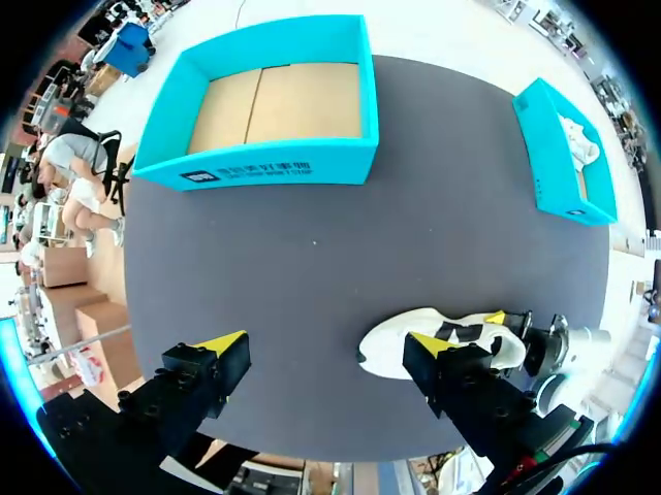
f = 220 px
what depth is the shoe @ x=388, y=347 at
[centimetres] Somewhere near 28.7 cm.
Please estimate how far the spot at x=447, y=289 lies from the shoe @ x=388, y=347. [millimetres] I'd say 148 mm.
